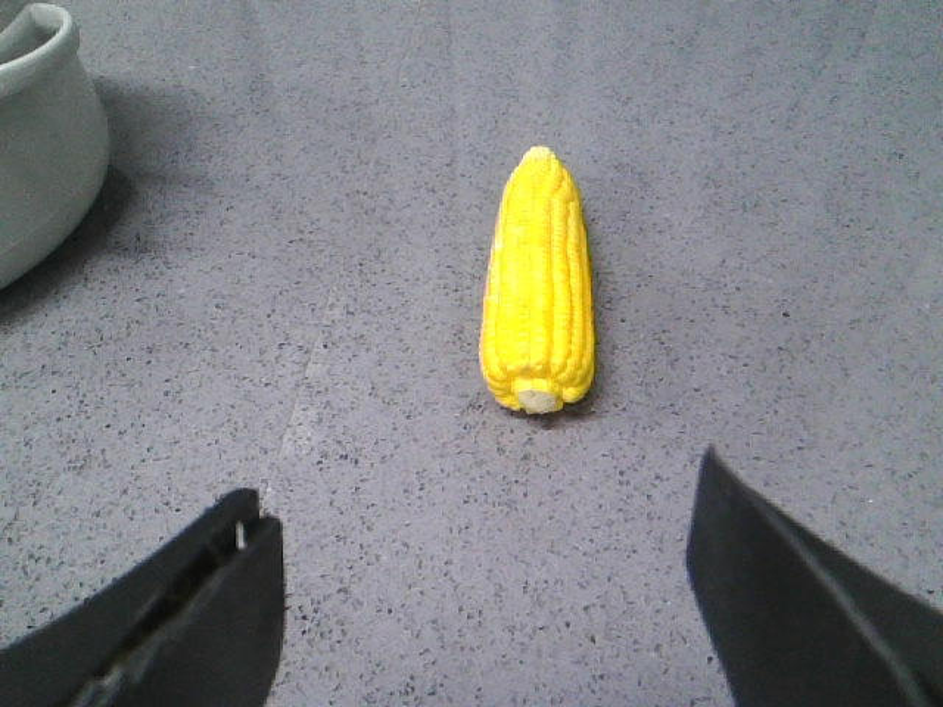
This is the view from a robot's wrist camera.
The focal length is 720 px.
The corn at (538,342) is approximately 4.8 cm in width.
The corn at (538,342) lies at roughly 30.6 cm from the camera.
